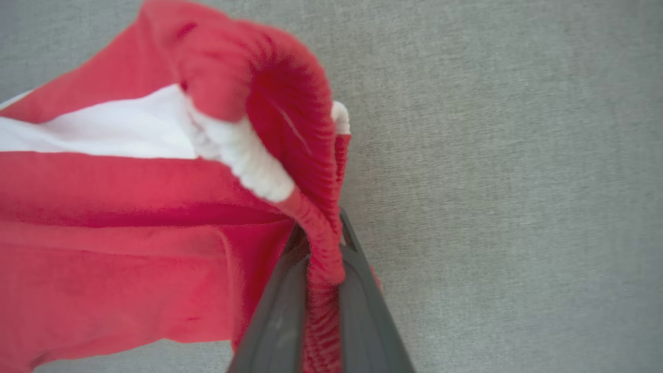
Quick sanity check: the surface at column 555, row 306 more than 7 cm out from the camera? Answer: yep
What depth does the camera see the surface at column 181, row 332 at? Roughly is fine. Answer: Maybe 13 cm.
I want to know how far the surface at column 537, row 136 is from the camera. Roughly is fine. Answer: About 12 cm from the camera.
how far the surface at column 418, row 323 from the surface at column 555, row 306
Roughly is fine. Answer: Roughly 7 cm in a straight line.
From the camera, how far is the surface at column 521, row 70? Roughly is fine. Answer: It's roughly 12 cm from the lens.
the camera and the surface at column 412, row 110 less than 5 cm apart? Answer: nope
